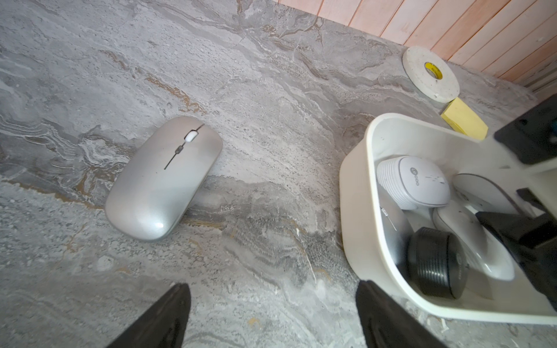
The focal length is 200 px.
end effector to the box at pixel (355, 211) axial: 79 millimetres
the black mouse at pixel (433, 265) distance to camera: 166 millimetres
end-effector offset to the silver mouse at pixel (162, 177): left: 86 millimetres, up: 20 millimetres and forward: 74 millimetres
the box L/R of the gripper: right
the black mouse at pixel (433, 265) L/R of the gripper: right
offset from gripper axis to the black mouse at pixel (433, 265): right: 137 millimetres and down: 49 millimetres
